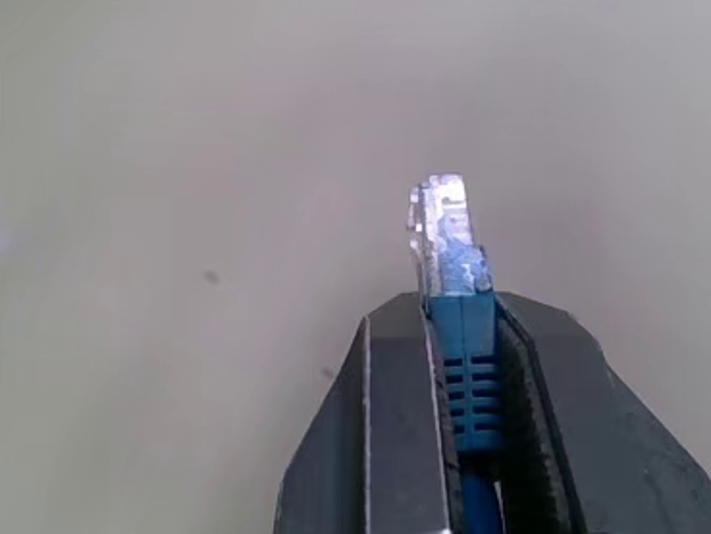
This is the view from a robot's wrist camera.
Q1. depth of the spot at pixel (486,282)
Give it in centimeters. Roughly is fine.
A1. 9 cm.

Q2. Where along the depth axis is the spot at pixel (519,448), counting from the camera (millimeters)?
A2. 72 mm.

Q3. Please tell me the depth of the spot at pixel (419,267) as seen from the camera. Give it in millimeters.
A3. 99 mm.

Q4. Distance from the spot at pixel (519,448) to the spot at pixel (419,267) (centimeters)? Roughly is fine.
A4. 3 cm.

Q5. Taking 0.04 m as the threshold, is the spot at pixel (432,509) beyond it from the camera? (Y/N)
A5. Y.

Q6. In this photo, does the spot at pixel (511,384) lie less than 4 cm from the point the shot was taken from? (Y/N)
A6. N.

